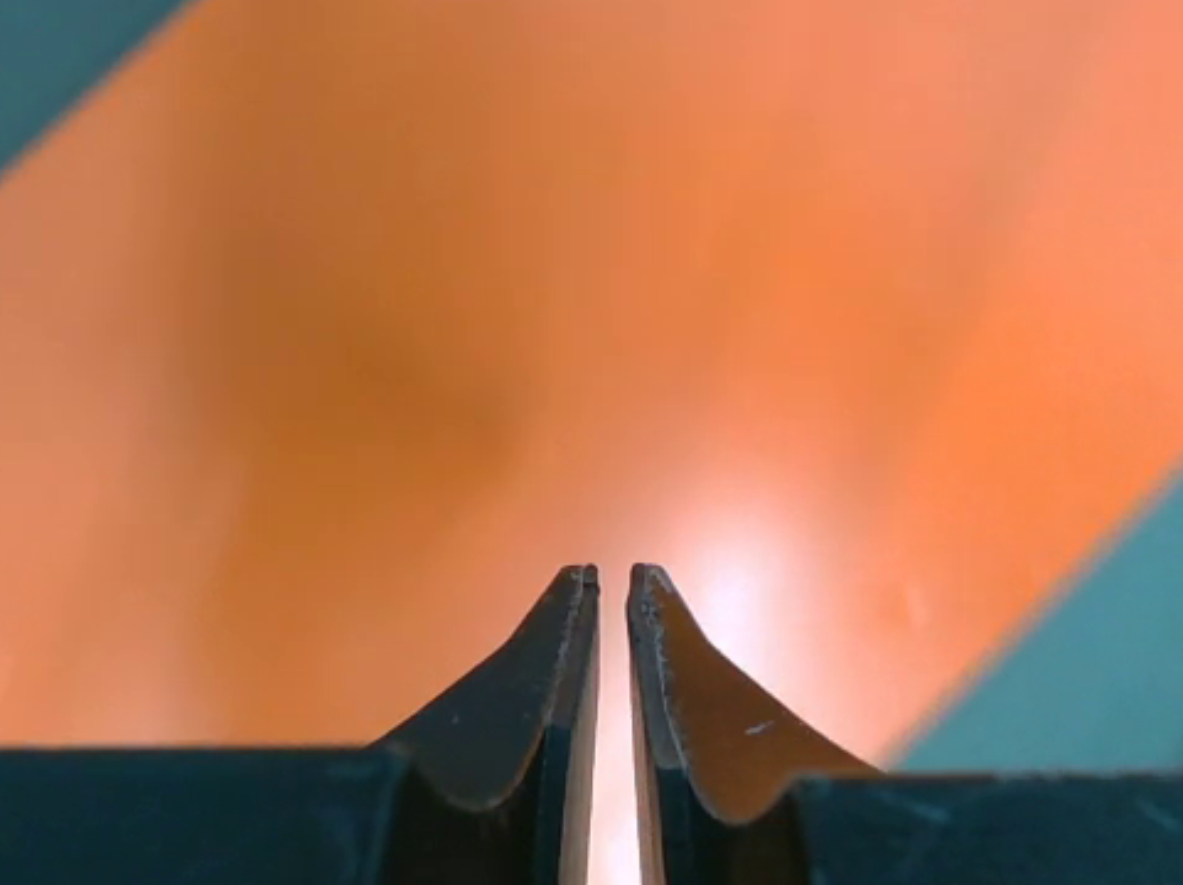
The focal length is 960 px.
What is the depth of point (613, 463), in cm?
17.5
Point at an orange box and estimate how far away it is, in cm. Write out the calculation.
Position in the image: (544, 244)
Edges: (190, 7), (899, 745)
Span in the image = sqrt((899 - 190)**2 + (745 - 7)**2) = 1023 px
True span ~ 19.4 cm
Distance = focal length * true span / span in the image = 960 * 19.4 / 1023 = 18.2 cm
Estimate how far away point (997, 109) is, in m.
0.181
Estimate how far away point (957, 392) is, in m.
0.192
